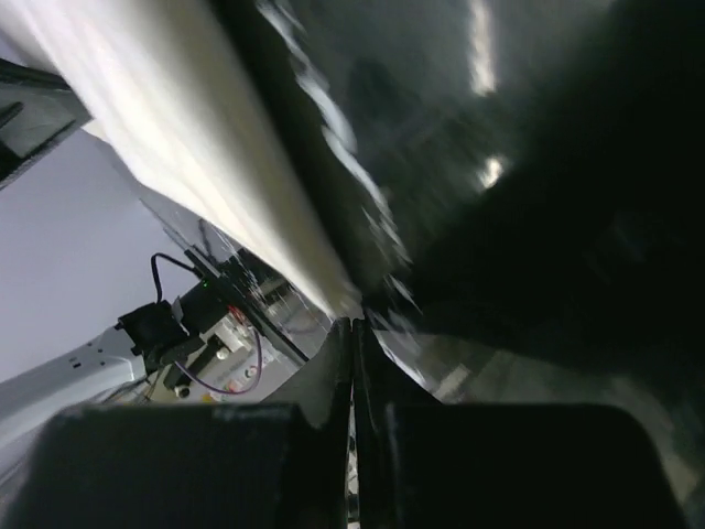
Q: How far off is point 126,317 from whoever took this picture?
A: 57.5 cm
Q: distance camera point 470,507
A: 2.9 cm
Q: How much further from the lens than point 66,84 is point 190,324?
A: 38.3 cm
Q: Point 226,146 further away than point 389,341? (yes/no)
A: no
